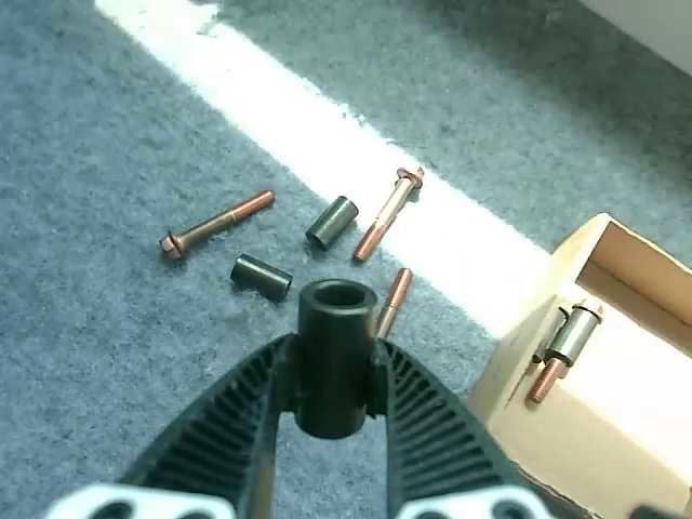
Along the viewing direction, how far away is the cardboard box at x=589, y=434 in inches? ~11.7 in
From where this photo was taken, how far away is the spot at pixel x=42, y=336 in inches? ~10.8 in
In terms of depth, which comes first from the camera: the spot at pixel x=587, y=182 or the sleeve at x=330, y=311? the sleeve at x=330, y=311
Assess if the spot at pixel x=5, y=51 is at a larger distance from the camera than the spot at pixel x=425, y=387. yes
